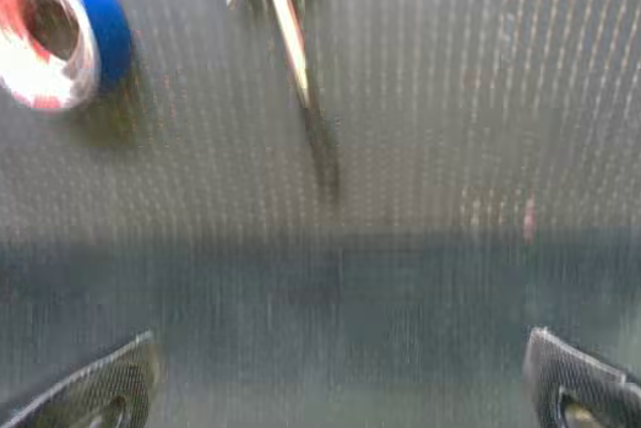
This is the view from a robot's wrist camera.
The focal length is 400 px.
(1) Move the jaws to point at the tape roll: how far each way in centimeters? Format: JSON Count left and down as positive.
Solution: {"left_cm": 24.0, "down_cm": -5.0}
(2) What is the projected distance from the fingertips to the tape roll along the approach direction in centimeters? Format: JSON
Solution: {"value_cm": 27.0}
